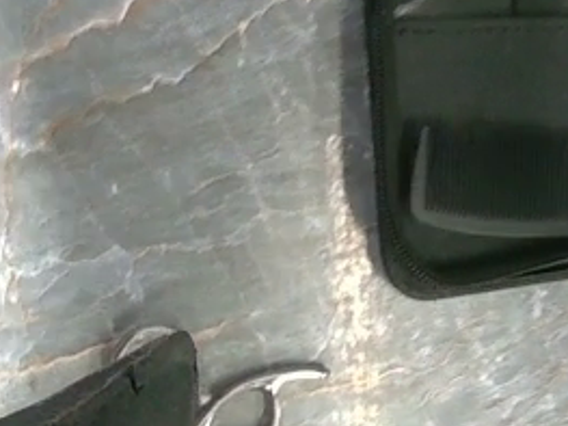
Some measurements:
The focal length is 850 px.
Operator: Quick one: depth of the spot at pixel (433,72)? A rough figure will do. Answer in a sentence.
Robot: The range from the camera to the spot at pixel (433,72) is 26 cm.
Operator: How far away from the viewer does the spot at pixel (158,31) sit? A rough figure will do. Answer in a sentence.
Robot: In camera coordinates, the spot at pixel (158,31) has a depth of 25 cm.
Operator: i need the depth for the spot at pixel (251,16)
A rough figure will do. Answer in a sentence.
Robot: From where the picture was taken, the spot at pixel (251,16) is about 26 cm away.
Operator: Calculate the distance from the spot at pixel (420,225) to the spot at pixel (158,31). A rough figure will do. Answer in a sentence.
Robot: distance from the spot at pixel (420,225) to the spot at pixel (158,31) is roughly 10 cm
Operator: Could you work out the distance between the spot at pixel (433,72) and the spot at pixel (251,16)? A rough figure will do. Answer in a sentence.
Robot: The distance of the spot at pixel (433,72) from the spot at pixel (251,16) is about 6 cm.
